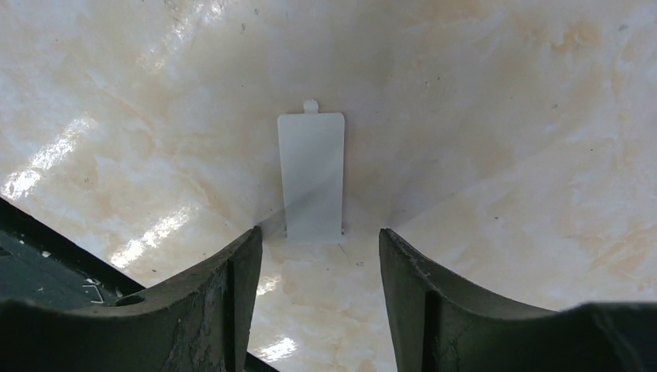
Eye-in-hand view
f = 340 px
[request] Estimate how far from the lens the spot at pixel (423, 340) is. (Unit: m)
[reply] 0.082 m.
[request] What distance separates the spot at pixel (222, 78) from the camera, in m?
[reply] 0.112 m.
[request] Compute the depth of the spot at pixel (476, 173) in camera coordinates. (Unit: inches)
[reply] 5.5 in.
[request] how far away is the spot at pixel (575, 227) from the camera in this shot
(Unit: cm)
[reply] 16.2 cm.
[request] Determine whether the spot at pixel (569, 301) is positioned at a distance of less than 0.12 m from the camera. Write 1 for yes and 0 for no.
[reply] 0
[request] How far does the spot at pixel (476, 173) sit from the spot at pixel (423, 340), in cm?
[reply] 8.2 cm.
